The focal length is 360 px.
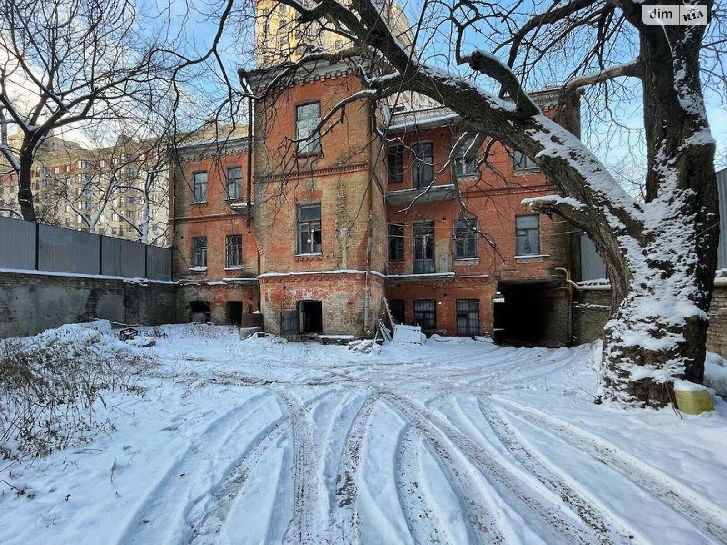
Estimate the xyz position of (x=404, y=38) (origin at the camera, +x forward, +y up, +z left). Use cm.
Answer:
(735, 472, -82)

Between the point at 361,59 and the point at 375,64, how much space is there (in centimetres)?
242

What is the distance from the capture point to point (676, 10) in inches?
191

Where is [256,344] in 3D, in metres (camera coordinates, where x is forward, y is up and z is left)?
(13.14, -2.61, 3.88)

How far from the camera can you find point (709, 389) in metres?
4.57

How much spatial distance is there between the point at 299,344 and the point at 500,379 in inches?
303

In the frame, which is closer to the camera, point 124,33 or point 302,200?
point 124,33

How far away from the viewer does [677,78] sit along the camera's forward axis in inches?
199

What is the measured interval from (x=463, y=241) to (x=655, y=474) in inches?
554

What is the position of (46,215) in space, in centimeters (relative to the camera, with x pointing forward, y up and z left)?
(2047, 320, 1783)

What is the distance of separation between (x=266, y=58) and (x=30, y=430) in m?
7.22

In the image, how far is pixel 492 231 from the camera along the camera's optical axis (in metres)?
16.5

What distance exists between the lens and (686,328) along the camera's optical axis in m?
4.59

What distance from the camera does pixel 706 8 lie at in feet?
15.5

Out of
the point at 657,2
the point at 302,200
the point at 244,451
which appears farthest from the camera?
the point at 302,200

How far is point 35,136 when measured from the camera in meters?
15.2

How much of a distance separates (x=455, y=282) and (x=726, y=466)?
43.8ft

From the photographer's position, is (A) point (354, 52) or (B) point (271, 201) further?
(B) point (271, 201)

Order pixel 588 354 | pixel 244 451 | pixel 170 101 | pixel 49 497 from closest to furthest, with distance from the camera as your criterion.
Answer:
pixel 49 497 → pixel 244 451 → pixel 170 101 → pixel 588 354

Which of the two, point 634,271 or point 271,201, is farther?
point 271,201

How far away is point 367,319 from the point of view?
1380 centimetres

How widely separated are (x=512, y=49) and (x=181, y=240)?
1976cm

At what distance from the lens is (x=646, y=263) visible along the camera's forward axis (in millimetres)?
4918
